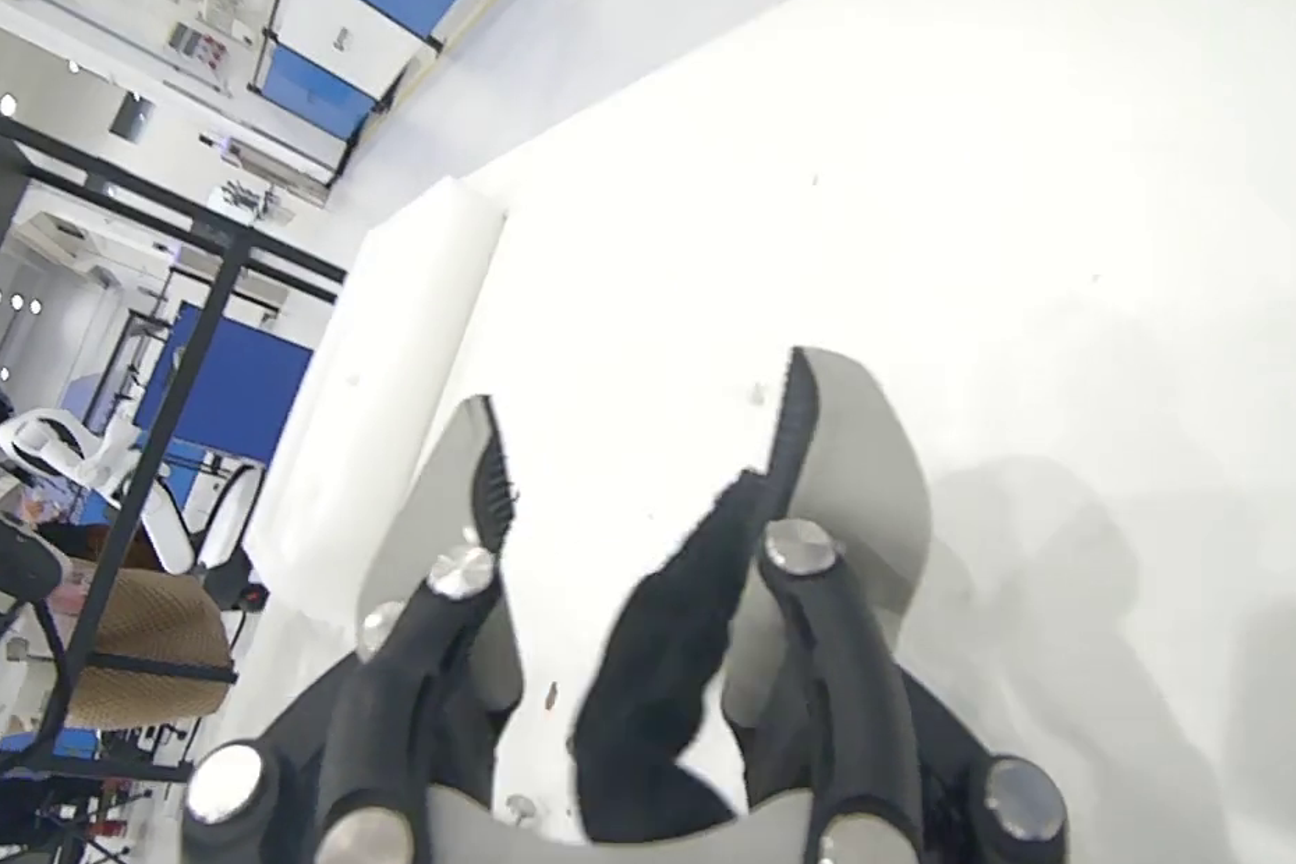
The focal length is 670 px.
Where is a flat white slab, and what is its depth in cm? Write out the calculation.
Location: (403, 367)
Opposite edges: (289, 607), (457, 180)
Apparent span = √((457 − 289)² + (607 − 180)²) = 459 px
Real span ≈ 29.3 cm
Depth = focal length × real span ÷ apparent span = 670 × 29.3 ÷ 459 = 42.8 cm
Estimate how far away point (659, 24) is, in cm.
188.9
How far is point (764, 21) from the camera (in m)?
0.297
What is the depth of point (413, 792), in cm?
6.2
